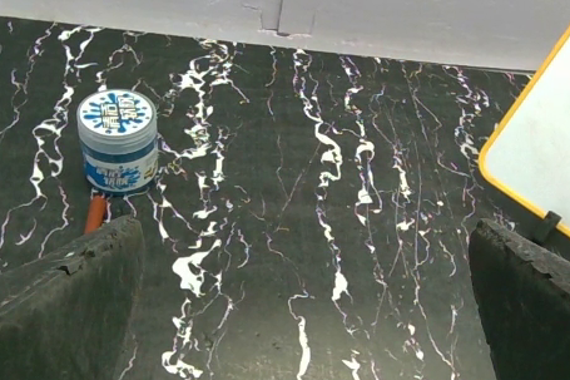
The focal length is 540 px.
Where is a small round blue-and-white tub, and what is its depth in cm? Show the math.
Pixel: (118, 110)
Edge pixels: (115, 90), (118, 193)
Size in the image = √((118 - 115)² + (193 - 90)²) = 103 px
Real size ≈ 8.9 cm
Distance = focal length · real size / size in the image = 540 · 8.9 / 103 = 46.7 cm
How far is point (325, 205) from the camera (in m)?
0.521
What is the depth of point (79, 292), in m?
0.108
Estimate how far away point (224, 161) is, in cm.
53.7
